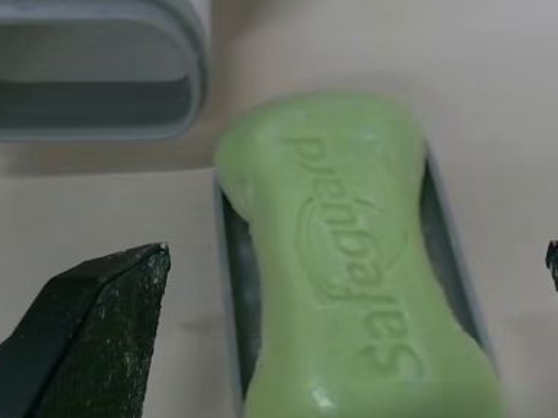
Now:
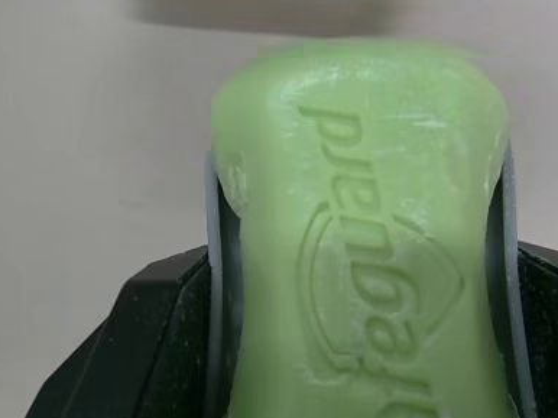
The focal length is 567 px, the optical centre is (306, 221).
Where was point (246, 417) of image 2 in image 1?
moved
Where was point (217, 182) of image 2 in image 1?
on the gripper
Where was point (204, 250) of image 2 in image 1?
on the gripper
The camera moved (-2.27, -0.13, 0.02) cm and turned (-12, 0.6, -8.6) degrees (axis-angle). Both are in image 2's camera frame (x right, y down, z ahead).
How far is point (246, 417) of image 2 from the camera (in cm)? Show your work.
Match in image 1: it moved, so can't triangulate
Depth by eye ≈ 7.1 cm
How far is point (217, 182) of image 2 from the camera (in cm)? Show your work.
Match in image 1: it moves with the camera, so can't triangulate
Depth by eye ≈ 9.1 cm
